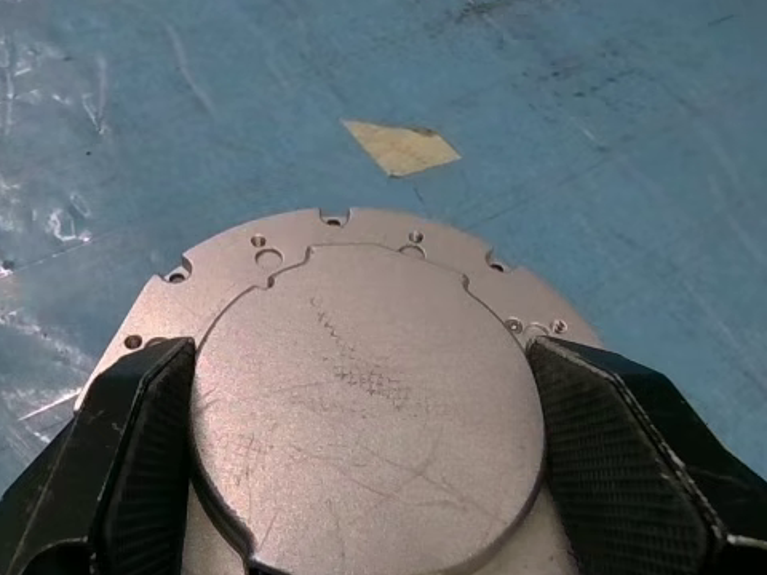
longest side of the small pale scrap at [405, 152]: 2.9 cm
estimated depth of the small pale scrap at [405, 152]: 18.9 cm
